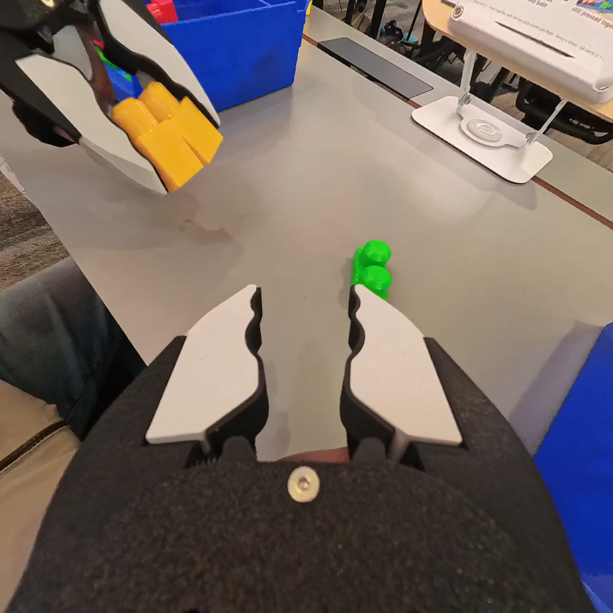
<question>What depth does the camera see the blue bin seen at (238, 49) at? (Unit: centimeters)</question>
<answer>33.9 cm</answer>
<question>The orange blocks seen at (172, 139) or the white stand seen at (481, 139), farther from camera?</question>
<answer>the white stand</answer>
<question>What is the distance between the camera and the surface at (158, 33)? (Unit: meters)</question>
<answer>0.188 m</answer>
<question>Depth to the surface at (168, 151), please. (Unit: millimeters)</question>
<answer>196 mm</answer>
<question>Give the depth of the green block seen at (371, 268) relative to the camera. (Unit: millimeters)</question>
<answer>233 mm</answer>
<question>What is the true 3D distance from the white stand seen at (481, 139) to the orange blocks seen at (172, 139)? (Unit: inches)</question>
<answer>19.4 in</answer>
